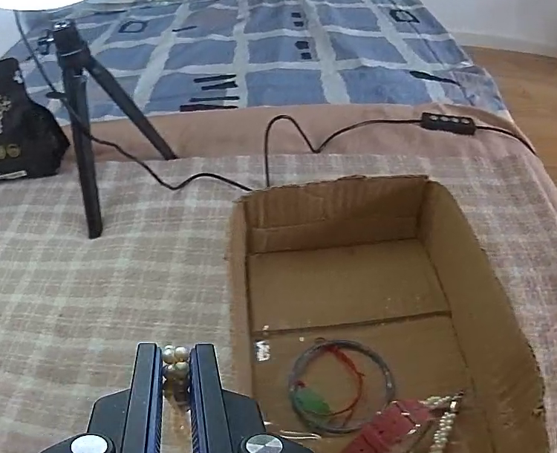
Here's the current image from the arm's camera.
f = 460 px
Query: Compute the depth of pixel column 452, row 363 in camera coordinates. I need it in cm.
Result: 30.1
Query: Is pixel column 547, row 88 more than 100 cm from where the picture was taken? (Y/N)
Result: Y.
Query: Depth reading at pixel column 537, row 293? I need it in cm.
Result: 33.7
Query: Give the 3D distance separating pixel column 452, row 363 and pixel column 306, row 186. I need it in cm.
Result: 17.1
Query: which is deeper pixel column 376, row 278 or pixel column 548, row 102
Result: pixel column 548, row 102
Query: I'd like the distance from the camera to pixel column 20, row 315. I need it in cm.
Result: 33.6
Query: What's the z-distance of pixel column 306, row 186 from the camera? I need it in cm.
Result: 35.0
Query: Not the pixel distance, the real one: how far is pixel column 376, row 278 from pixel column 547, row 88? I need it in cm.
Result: 138.6
